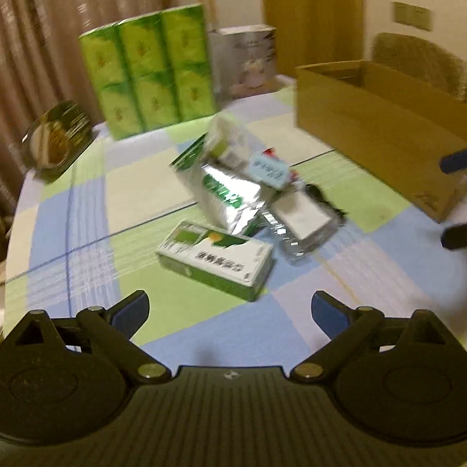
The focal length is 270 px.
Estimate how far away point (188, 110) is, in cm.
54.5
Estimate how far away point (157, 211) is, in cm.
37.2
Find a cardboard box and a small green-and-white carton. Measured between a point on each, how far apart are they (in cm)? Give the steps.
Cardboard box: pixel (390, 122), depth ≈ 29.5 cm
Small green-and-white carton: pixel (235, 265), depth ≈ 25.9 cm
Difference in the image plane ≈ 27.7 cm
Depth difference = 29.5 - 25.9 = 3.6 cm
Distance = sqrt(difference in the image plane^2 + depth difference^2) = sqrt(27.7^2 + 3.6^2) = 27.9 cm
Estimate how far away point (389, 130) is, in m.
0.305
